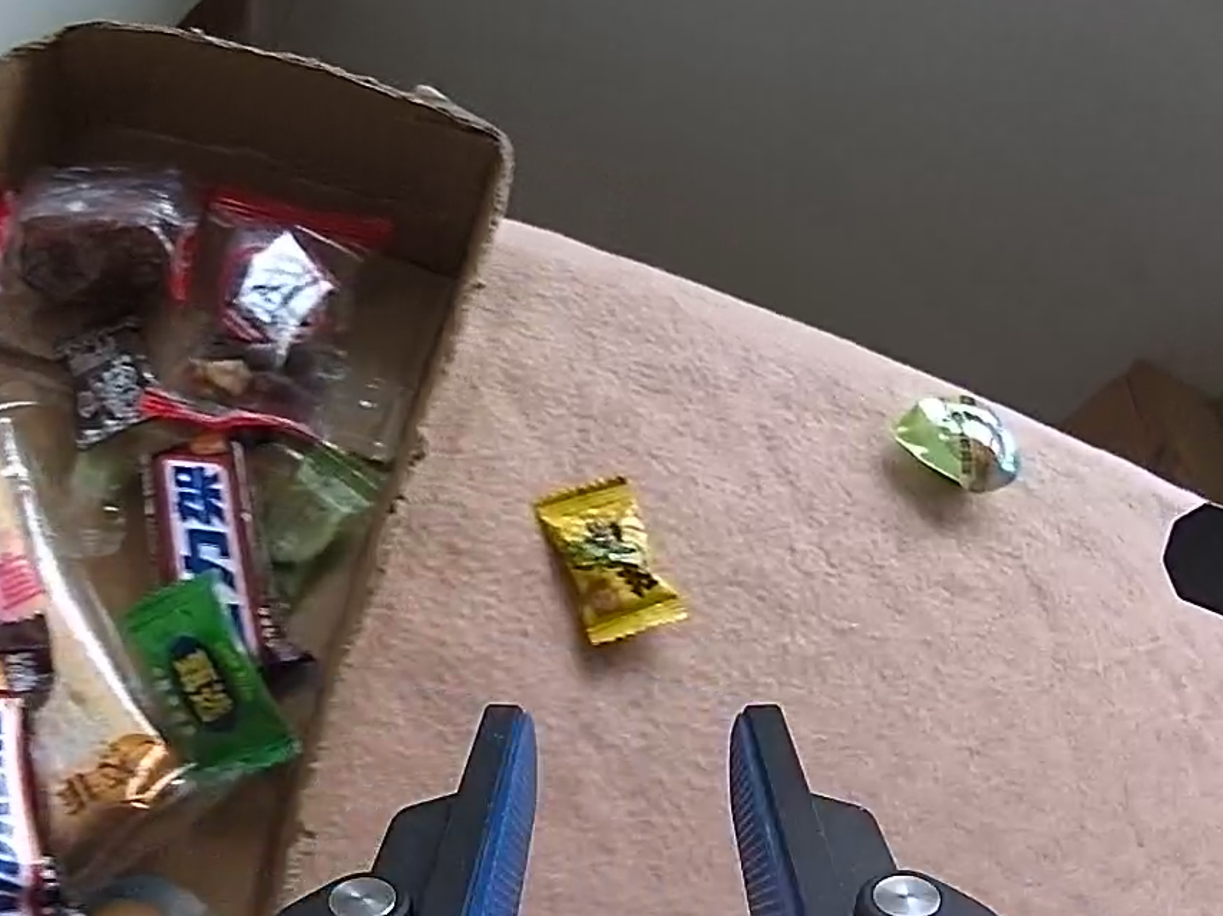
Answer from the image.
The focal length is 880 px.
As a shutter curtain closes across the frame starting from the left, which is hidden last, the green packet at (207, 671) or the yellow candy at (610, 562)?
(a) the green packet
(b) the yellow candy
b
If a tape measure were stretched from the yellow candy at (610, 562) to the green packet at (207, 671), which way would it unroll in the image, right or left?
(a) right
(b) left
b
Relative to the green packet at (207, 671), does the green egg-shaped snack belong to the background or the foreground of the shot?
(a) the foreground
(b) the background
b
